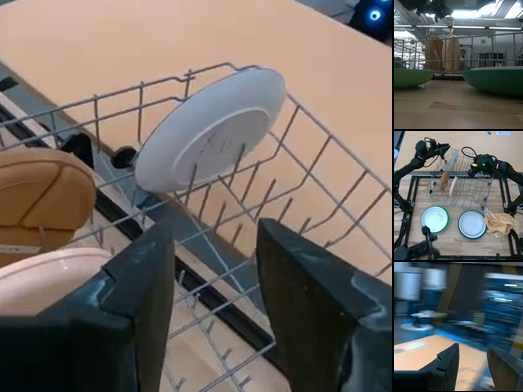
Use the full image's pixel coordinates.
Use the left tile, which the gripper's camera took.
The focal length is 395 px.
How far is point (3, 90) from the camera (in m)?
0.72
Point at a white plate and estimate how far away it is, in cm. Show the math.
Position in the image: (213, 128)
Edges: (146, 189), (277, 72)
Size in the image = √((277 − 146)² + (189 − 72)²) = 176 px
Physical size ≈ 20.3 cm
Depth = focal length × physical size ÷ size in the image = 395 × 20.3 ÷ 176 = 45.6 cm
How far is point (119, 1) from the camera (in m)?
0.95
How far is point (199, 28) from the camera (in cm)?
91.1
